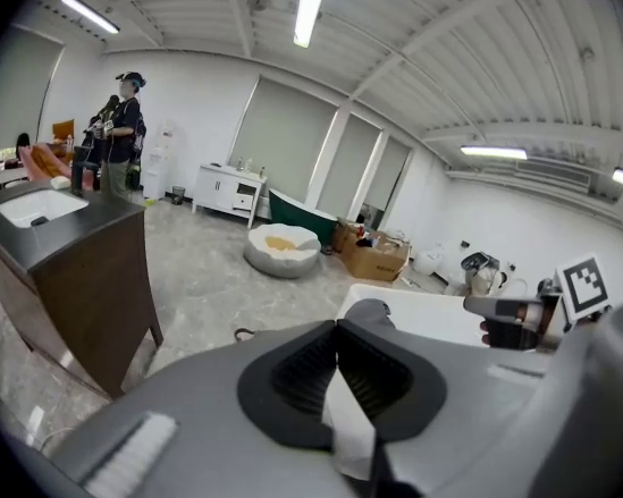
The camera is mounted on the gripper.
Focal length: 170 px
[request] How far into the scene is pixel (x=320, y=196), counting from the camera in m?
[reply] Estimated at 3.28 m.
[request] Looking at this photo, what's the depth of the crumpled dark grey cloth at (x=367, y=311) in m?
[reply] The camera is 0.58 m from the crumpled dark grey cloth at (x=367, y=311).
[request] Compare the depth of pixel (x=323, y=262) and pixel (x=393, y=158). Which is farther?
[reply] Pixel (x=393, y=158) is further away.
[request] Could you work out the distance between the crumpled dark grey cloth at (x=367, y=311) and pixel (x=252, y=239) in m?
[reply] Around 1.56 m, point to point.
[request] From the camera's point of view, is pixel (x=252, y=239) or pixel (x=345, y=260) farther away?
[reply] Pixel (x=345, y=260) lies farther out.
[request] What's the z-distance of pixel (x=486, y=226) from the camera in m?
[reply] Roughly 2.47 m from the viewpoint.
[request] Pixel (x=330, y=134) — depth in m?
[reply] Looks like 2.77 m.
